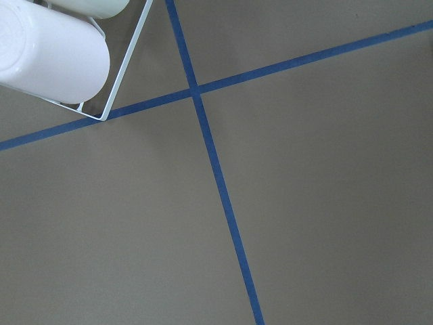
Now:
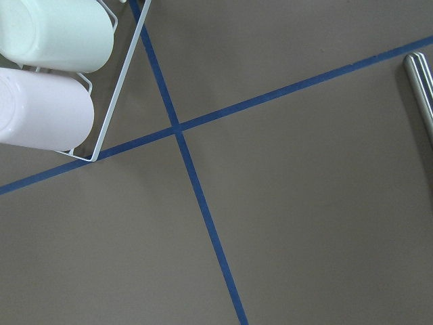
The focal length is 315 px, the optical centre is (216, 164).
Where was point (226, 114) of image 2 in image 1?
[249, 79]
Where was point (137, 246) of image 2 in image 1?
[145, 213]
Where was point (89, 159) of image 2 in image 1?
[99, 117]
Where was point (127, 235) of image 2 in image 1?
[136, 201]
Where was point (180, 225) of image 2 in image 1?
[192, 194]
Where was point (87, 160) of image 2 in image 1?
[96, 119]
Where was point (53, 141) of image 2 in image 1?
[64, 89]
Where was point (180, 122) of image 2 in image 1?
[198, 84]
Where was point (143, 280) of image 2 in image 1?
[150, 249]
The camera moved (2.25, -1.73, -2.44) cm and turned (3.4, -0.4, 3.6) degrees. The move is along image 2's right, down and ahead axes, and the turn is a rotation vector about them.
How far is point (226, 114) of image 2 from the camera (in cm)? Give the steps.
In image 1: (249, 79)
Lens distortion: small
Corrected for the turn = (249, 79) rotated by (-3.4, 0.4, -3.6) degrees = (246, 97)
Parallax in x = 246 - 226 = 20 px
Pixels from centre = 246 - 216 = 30 px
Depth = (focal length × move right - pixels from centre × move ahead) / parallax = (315 × 2.25 - 30 × (-2.44)) / 20 = (708.75 - (-73.2)) / 20 = 781.95 / 20 = 39.1 cm
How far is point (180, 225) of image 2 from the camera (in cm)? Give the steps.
In image 1: (192, 194)
Lens distortion: small
Corrected for the turn = (192, 194) rotated by (-3.4, 0.4, -3.6) degrees = (197, 214)
Parallax in x = 197 - 180 = 17 px
Pixels from centre = 197 - 216 = -19 px
Depth = (focal length × move right - pixels from centre × move ahead) / parallax = (315 × 2.25 - (-19) × (-2.44)) / 17 = (708.75 - 46.36) / 17 = 662.39 / 17 = 39.0 cm
